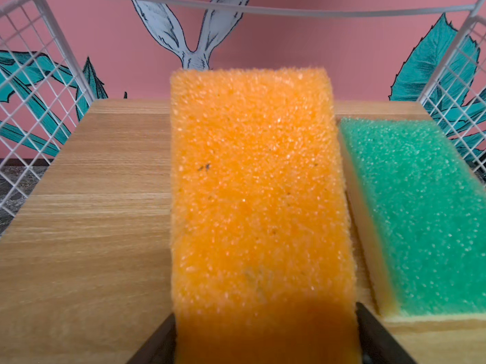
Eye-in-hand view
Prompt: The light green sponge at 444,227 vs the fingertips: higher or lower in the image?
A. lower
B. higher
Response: B

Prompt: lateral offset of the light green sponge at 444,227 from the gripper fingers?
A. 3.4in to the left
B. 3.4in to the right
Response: B

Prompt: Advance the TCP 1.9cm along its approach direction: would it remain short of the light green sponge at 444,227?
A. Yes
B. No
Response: A

